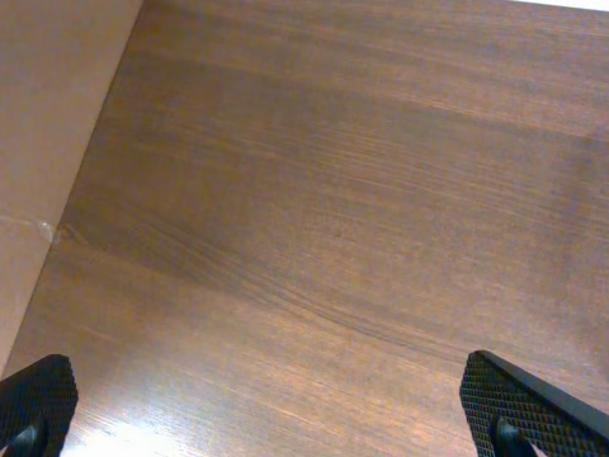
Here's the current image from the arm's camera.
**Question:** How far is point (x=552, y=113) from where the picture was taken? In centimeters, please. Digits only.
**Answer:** 46.6

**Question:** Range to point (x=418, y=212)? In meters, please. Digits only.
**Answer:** 0.465

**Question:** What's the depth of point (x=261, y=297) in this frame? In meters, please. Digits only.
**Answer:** 0.470

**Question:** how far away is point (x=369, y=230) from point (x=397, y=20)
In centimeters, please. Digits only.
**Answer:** 26.2

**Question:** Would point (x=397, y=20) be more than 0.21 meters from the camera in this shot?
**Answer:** yes

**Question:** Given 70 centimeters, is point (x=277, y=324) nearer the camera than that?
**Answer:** yes

